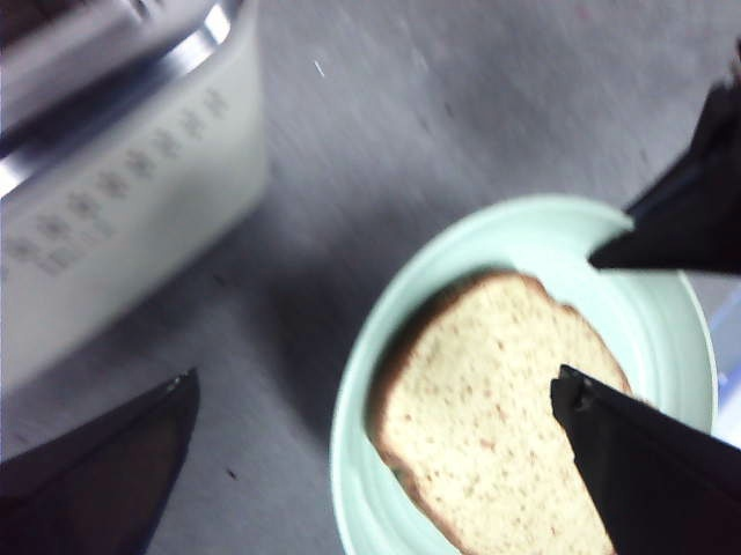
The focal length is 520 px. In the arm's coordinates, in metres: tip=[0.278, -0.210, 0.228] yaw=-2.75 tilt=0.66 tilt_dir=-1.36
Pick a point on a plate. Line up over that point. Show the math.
Plate: pixel (543, 231)
Spot straight below the gripper: (358, 399)
Error right in the image: about 0.074 m
Error up in the image: about 0.066 m
Image right, in the arm's axes = (cos(yaw), sin(yaw)) = (cos(-2.75), sin(-2.75)) = (-0.924, -0.382)
Image up, in the arm's axes = (-sin(yaw), cos(yaw)) = (0.382, -0.924)
Move = error right * image right + error up * image up = 0.074 * (-0.924, -0.382) + 0.066 * (0.382, -0.924) = (-0.043, -0.089) m
Goal = tip + move = (0.278, -0.210) + (-0.043, -0.089) = (0.235, -0.299) m
Distance to move = sqrt((-0.043)^2 + (-0.089)^2) = 0.099 m
Lined up already (within 0.02 m)? 0.099 >= 0.02, so no
